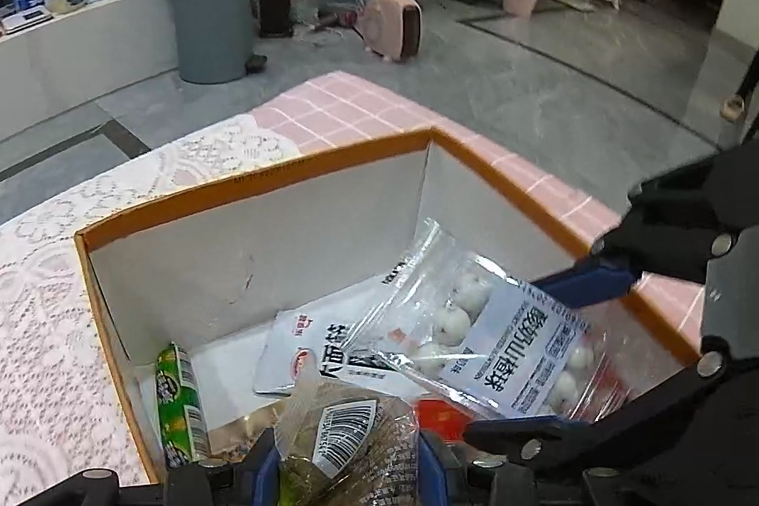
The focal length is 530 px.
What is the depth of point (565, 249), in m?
0.255
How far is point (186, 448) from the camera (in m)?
0.247
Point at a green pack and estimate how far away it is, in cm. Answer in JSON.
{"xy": [178, 402], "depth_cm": 26.3}
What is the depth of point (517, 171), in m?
0.463
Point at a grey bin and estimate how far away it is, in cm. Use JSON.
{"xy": [210, 13], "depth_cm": 127.8}
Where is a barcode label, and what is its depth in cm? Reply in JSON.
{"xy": [344, 436], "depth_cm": 13.6}
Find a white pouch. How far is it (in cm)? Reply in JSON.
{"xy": [310, 346], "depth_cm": 31.1}
